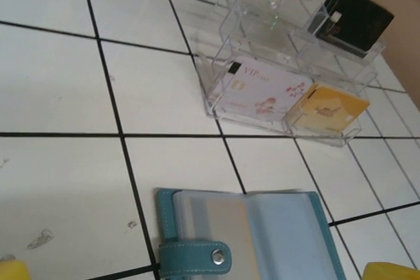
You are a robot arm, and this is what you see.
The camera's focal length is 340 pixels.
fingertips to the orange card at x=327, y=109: 31.9 cm.
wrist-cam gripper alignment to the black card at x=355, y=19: Right by 17.1 cm and up by 4.4 cm.
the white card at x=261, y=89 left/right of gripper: Right.
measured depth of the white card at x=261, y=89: 32.4 cm.
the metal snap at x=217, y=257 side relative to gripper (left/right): Right.
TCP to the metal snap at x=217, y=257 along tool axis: 10.2 cm.
